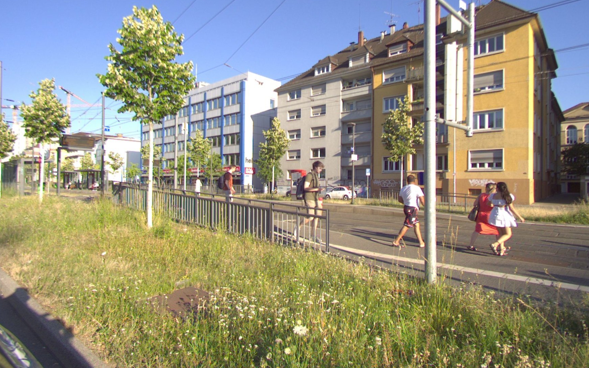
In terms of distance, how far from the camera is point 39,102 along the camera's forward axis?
1384cm

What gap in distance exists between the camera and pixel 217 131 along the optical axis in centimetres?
5882

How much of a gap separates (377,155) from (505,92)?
13867 mm

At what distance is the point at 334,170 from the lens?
141 ft

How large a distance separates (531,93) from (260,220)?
31356 millimetres

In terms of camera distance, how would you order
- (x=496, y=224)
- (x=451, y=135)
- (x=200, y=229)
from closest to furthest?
(x=496, y=224)
(x=200, y=229)
(x=451, y=135)

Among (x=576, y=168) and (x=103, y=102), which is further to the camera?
(x=576, y=168)

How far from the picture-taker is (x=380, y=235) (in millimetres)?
9525

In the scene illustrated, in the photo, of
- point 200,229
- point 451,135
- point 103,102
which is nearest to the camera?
point 200,229

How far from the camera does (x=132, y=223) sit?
8.95 m

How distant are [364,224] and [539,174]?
2988 centimetres

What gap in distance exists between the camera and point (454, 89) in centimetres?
615

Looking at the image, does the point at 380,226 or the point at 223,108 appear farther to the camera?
the point at 223,108

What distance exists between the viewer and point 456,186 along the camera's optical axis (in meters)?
31.5

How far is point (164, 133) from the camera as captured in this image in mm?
71334

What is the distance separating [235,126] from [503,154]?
38428 millimetres

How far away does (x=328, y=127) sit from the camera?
4378 cm

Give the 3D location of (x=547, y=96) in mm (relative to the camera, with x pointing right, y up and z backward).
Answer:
(27832, 9373, -38257)

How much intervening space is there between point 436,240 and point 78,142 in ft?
60.1

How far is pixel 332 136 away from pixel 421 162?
11680 millimetres

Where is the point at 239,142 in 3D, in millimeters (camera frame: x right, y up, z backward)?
(-8878, 6538, -54432)

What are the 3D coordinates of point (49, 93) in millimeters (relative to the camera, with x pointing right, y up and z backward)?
(-10825, 3899, -14518)

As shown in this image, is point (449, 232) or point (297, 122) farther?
point (297, 122)
